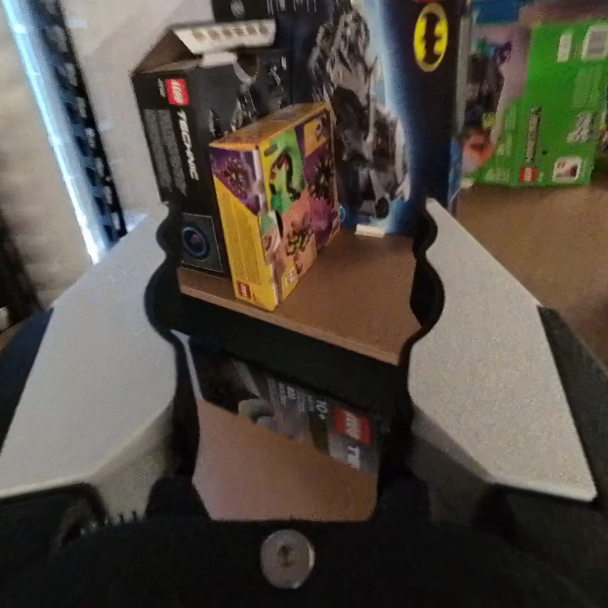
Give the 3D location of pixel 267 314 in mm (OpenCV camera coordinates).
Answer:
(-31, 5, 387)

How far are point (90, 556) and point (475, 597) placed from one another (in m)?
0.04

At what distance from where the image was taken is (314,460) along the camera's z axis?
0.883 ft

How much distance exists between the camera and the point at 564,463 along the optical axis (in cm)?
6.7

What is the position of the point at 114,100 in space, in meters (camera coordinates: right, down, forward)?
(-0.195, -0.211, 0.440)

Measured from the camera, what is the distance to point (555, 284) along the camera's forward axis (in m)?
0.38

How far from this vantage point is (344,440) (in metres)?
0.52

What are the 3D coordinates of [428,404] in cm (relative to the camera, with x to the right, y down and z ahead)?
(2.0, 1.5, 7.4)

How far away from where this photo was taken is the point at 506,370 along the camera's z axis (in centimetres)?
7.9

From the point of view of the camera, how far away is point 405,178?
44.1 cm

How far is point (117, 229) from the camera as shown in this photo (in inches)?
18.95

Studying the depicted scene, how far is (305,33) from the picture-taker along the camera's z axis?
405mm

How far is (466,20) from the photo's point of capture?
0.35 metres
